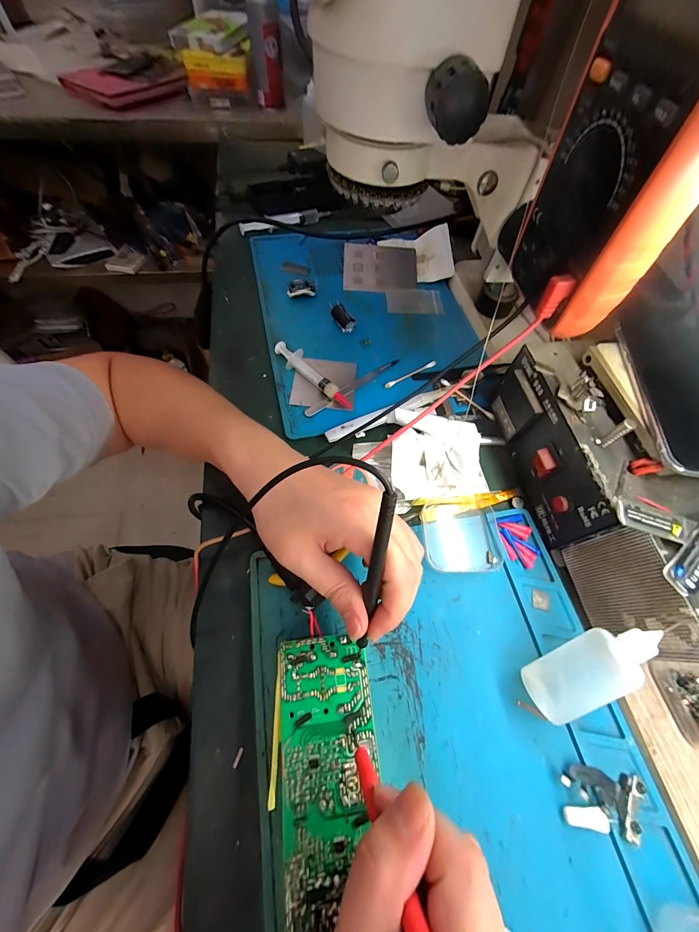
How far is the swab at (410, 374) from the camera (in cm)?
37.2
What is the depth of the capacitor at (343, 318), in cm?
40.2
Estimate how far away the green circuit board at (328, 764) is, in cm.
20.4
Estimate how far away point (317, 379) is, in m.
0.34
